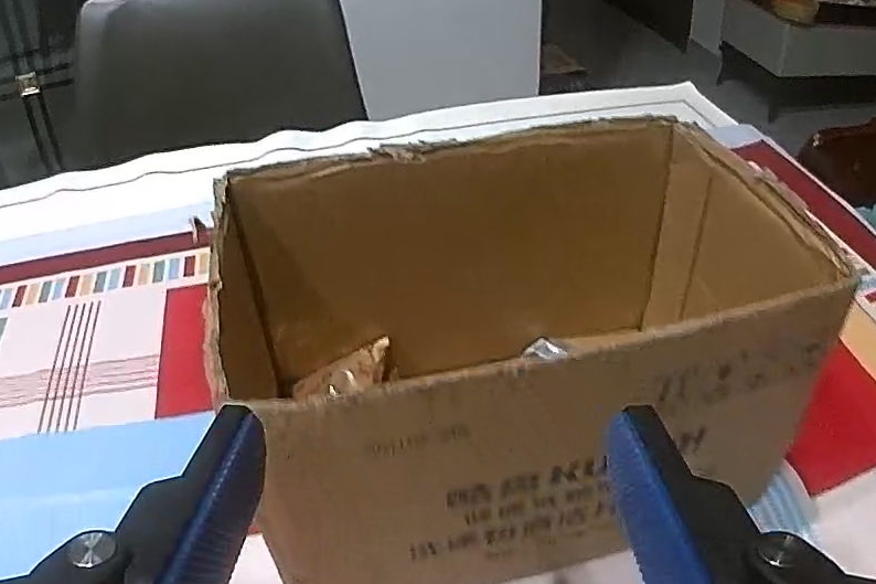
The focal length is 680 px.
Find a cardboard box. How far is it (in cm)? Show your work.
Pixel: (697, 287)
Endpoints: (504, 135), (566, 564)
Span in pixels = √((566 − 504)² + (564 − 135)²) = 433 px
Actual span ≈ 20.0 cm
Distance from the camera = focal length × actual span ÷ span in pixels = 680 × 20.0 ÷ 433 = 31.4 cm
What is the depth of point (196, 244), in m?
0.512
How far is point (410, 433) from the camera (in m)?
0.199
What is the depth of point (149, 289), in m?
0.470
